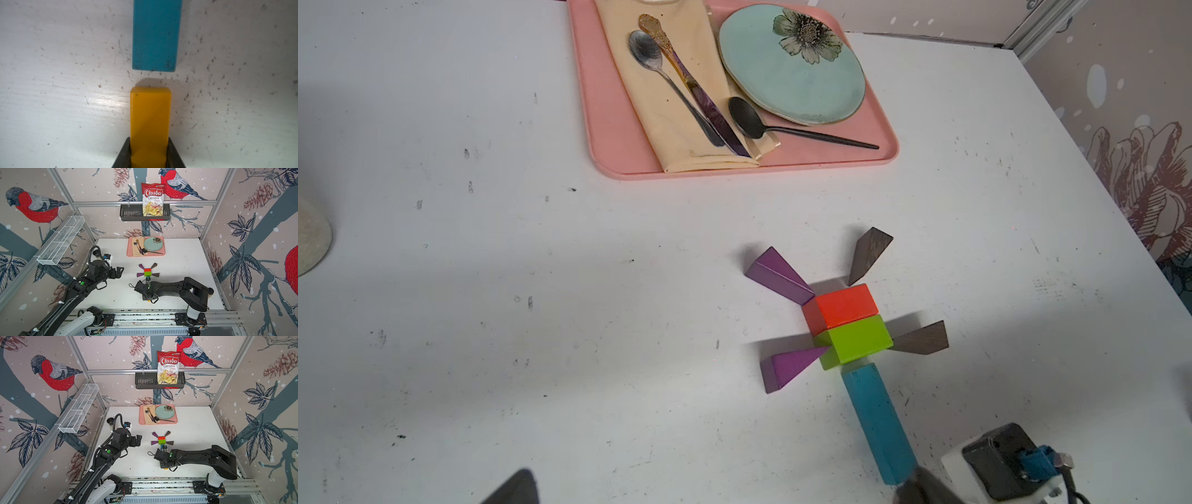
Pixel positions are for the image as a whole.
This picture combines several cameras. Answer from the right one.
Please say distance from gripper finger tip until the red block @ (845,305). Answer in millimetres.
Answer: Close to 277mm.
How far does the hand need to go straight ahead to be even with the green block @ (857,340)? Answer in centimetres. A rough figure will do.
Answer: 21cm in the pointing direction.
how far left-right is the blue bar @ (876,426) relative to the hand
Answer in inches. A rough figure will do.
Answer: 5in right or so.
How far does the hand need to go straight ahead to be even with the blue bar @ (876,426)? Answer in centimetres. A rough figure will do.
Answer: 17cm.
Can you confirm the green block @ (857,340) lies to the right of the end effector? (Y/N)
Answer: Y
